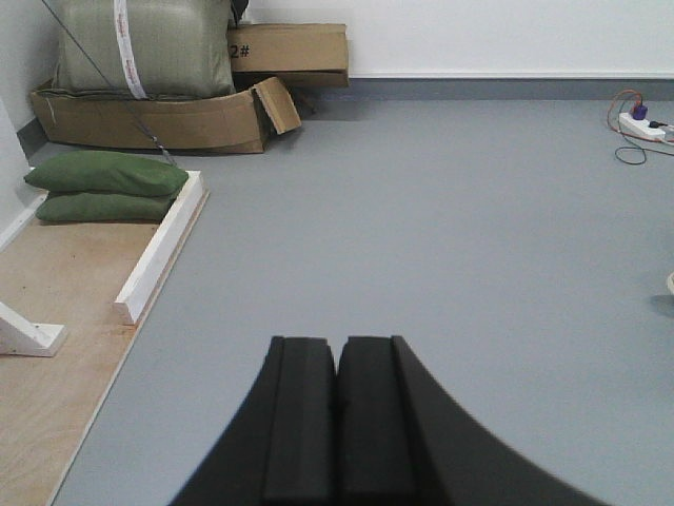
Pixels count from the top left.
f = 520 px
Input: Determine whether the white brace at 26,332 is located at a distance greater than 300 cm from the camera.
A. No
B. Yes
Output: A
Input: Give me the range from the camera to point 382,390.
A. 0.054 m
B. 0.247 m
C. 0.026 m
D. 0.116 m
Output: D
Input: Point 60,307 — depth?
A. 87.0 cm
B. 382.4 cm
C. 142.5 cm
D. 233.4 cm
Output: C
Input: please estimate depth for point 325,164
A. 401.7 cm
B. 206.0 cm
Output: B
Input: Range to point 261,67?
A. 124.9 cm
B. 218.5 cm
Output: B
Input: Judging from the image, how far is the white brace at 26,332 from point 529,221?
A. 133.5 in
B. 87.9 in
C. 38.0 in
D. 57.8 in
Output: D
